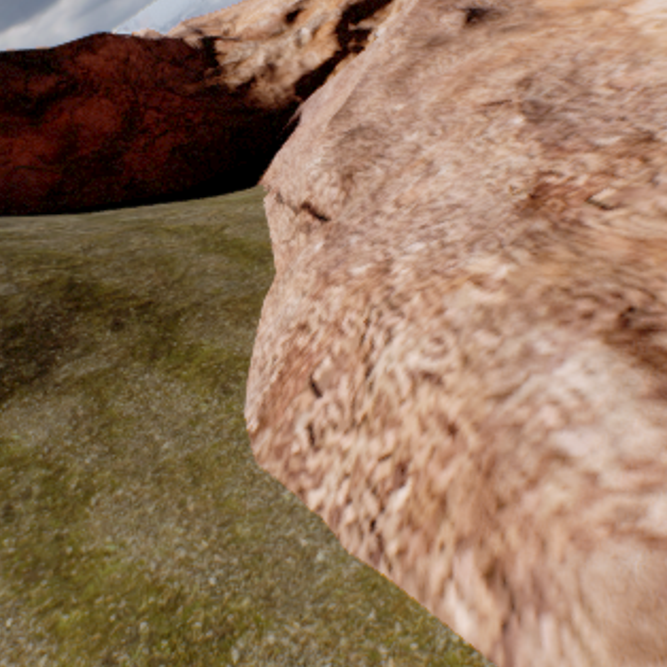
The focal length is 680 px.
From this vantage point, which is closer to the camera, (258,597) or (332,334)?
(258,597)

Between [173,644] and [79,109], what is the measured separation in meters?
23.9

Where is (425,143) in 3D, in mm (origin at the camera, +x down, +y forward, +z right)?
(-3447, 12136, 1591)

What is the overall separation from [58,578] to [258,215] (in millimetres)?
10727

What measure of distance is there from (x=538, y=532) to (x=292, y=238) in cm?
872

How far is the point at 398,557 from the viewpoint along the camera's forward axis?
237 inches

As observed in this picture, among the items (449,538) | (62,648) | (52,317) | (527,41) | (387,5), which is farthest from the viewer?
(387,5)

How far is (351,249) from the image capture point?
32.6 feet

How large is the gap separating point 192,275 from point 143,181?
14.5 metres

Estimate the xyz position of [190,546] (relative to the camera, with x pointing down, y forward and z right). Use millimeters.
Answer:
(2043, 6978, -1465)

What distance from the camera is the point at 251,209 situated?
1706 centimetres

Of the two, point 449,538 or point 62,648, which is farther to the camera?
point 62,648

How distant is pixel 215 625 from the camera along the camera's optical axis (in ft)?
19.8

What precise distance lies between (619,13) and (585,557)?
1134 centimetres

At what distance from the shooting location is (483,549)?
5416 millimetres

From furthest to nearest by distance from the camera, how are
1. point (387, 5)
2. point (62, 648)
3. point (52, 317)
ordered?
point (387, 5) → point (52, 317) → point (62, 648)

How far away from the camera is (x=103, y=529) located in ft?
24.5

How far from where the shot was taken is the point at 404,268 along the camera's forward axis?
27.2 ft

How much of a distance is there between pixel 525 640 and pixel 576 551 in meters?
0.66

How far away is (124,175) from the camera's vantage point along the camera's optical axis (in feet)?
83.7

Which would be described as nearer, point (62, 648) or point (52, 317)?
point (62, 648)

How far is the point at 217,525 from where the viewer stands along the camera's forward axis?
7.17 m

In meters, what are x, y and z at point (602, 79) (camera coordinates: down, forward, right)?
(-3.93, 10.62, 4.02)
